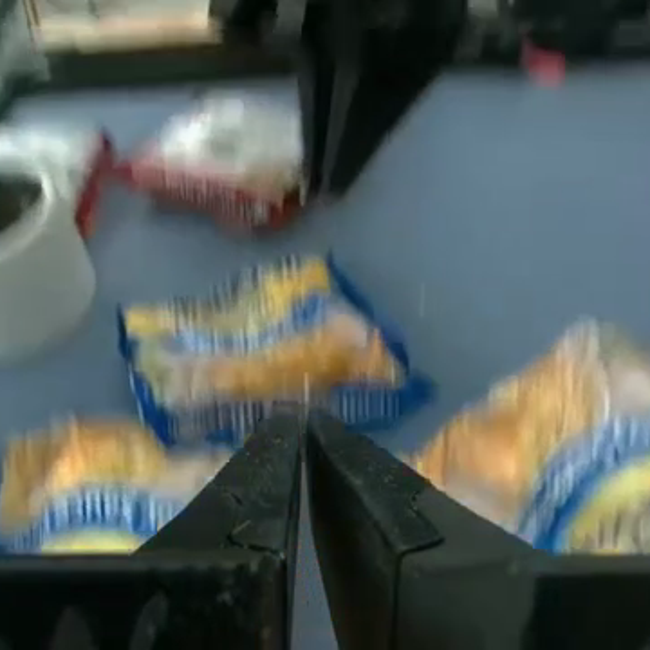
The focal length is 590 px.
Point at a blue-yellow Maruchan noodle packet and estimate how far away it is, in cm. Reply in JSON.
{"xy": [241, 351], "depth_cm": 27.4}
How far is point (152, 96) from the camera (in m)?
0.531
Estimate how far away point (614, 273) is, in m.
0.325
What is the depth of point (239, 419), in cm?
26.1
